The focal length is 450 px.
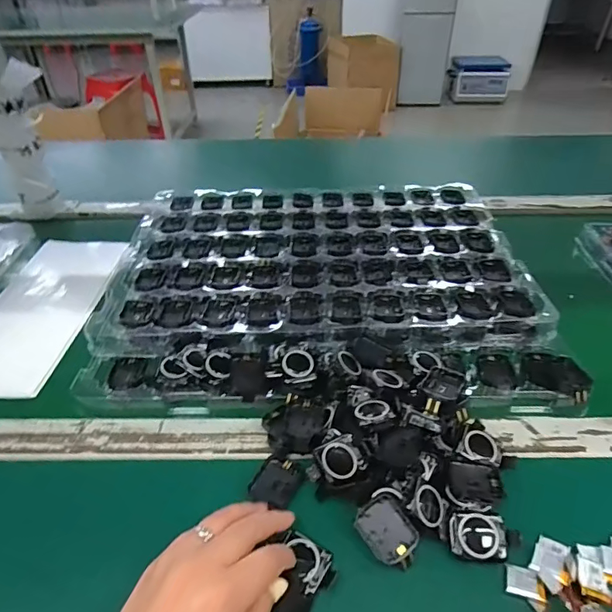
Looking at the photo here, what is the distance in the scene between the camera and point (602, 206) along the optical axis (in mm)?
729

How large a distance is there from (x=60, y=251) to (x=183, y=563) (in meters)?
0.572

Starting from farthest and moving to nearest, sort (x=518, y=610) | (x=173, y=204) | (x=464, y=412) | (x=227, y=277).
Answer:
(x=173, y=204) > (x=227, y=277) > (x=464, y=412) > (x=518, y=610)

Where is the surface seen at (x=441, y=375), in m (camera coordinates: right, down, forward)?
(0.126, 0.065, 0.419)

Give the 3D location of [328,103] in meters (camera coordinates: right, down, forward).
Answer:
(0.107, -0.947, 2.103)

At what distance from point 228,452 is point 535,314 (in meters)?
0.349

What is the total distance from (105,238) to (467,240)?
57.4 cm

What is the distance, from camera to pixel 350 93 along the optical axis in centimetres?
207.0

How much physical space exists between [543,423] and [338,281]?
25.6 centimetres

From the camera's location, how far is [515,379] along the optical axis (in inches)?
17.35

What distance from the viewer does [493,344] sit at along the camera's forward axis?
1.560 ft

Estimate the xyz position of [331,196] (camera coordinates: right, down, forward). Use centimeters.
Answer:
(3.9, -17.1, 70.0)

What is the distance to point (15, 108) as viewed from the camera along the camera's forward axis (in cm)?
63.9

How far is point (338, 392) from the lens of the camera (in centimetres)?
42.1

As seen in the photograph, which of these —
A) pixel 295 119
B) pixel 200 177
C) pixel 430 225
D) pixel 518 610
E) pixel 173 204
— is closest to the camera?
pixel 518 610

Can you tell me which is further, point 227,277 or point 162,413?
point 227,277

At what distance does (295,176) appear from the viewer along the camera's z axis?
2.178 meters

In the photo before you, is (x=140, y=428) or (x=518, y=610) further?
(x=140, y=428)

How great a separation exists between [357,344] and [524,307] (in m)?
0.193

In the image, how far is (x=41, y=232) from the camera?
0.709 m

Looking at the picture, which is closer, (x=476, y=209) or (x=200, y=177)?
(x=476, y=209)

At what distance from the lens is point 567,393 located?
42.0 centimetres

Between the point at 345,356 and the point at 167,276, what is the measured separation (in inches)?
9.97
